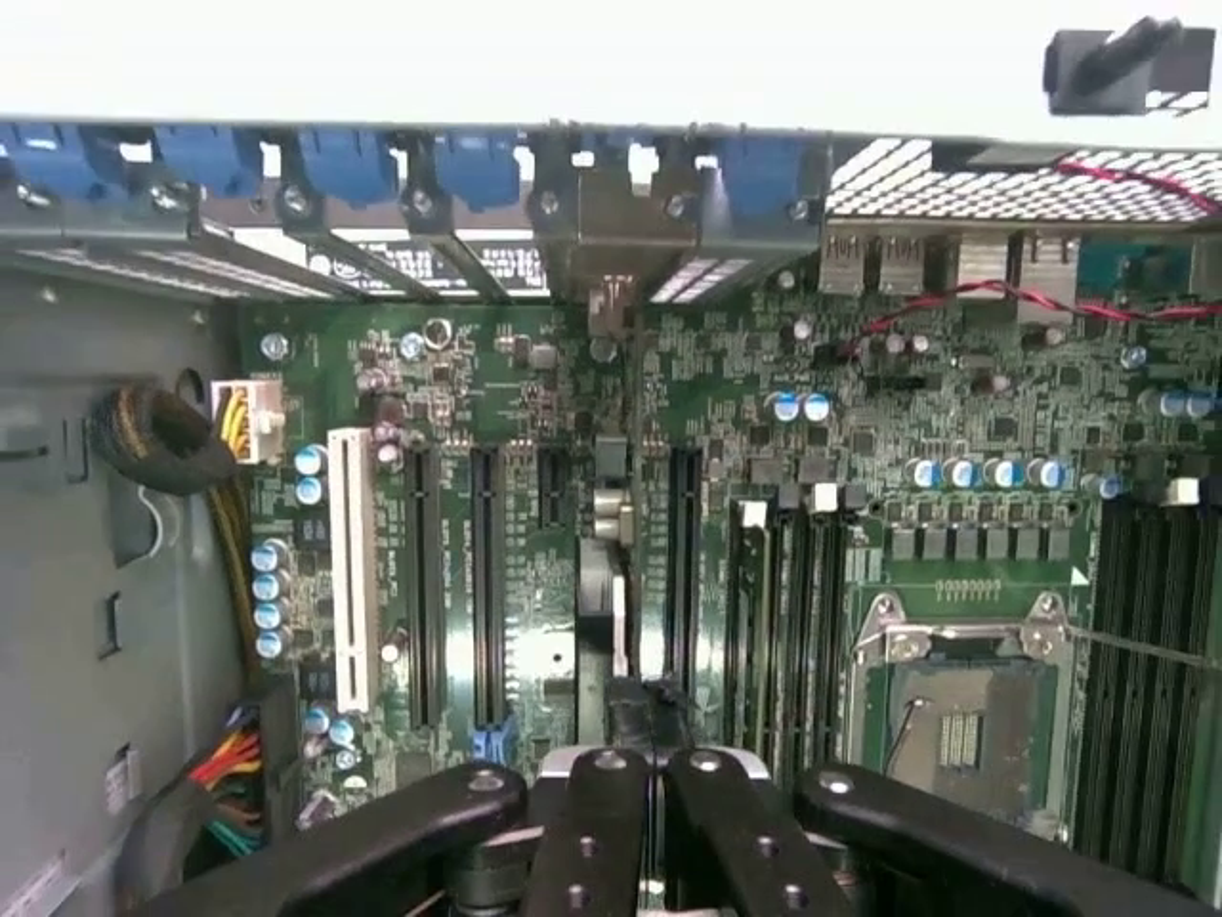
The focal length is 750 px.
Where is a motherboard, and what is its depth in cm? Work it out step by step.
Pixel: (821, 505)
Edges: (255, 534), (1099, 561)
Span in pixels = √((1099 − 255)² + (561 − 534)²) = 844 px
Actual span ≈ 27.3 cm
Distance = focal length × actual span ÷ span in pixels = 750 × 27.3 ÷ 844 = 24.3 cm
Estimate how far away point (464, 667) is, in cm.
24.0
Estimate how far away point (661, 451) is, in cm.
23.6
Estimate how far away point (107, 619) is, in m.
0.177
